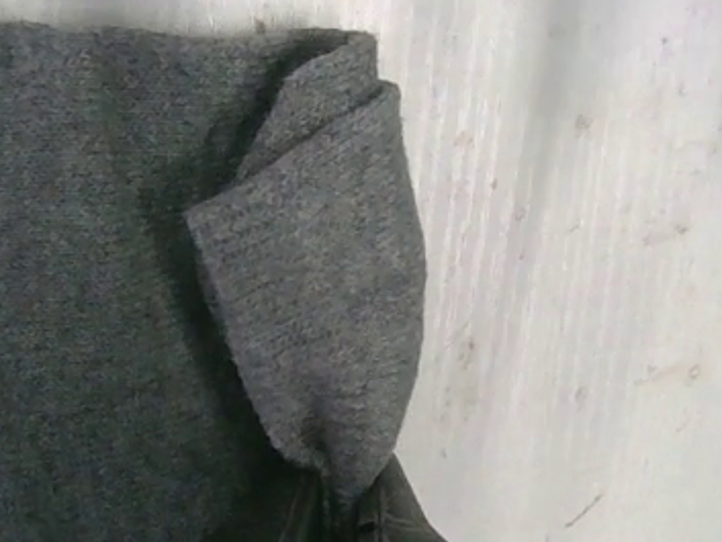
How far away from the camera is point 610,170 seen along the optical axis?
0.577 feet

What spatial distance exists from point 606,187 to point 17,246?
11.2 cm

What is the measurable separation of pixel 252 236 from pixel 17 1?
0.137 ft

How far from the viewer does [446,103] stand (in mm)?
153

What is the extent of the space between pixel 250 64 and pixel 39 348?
0.161 feet

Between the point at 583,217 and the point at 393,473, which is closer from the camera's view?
the point at 393,473

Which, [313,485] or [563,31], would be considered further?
[563,31]

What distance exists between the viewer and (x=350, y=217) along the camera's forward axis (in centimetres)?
13.0

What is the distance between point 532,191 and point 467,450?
0.05 m

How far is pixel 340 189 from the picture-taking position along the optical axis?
0.421 feet

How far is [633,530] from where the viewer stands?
0.21 meters

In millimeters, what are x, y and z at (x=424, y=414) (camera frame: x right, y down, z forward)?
(12, 27, 166)

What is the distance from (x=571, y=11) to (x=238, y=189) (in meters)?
0.08

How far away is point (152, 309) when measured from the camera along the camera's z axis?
0.417 feet

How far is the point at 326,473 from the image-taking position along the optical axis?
0.13 m

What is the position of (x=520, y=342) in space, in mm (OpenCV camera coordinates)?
(32, 14, 174)

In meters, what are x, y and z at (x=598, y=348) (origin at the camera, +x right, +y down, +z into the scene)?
(0.050, 0.017, 0.186)

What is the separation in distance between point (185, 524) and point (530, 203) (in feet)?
0.28

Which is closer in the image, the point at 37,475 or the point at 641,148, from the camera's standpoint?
the point at 37,475

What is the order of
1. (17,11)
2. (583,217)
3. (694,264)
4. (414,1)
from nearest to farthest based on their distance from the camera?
(17,11), (414,1), (583,217), (694,264)

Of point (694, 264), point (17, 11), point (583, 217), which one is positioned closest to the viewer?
point (17, 11)

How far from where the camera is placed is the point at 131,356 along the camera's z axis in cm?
12.7

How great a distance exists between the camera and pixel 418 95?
15.0 cm
